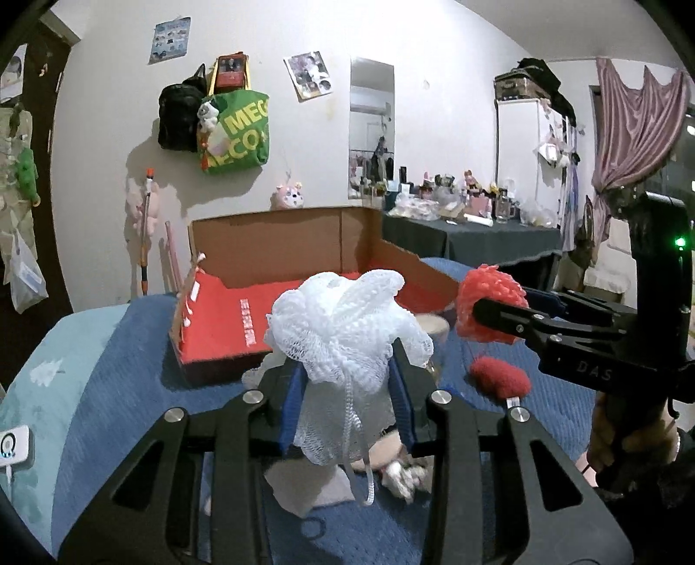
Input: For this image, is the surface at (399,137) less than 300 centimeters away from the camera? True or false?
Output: True.
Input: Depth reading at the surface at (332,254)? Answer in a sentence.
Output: It's 54 centimeters away.
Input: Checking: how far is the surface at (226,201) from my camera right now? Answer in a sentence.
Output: It's roughly 120 centimeters from the lens.
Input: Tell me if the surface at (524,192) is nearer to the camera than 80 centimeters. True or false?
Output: False.
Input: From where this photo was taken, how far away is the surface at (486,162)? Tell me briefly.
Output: Maybe 179 centimeters.
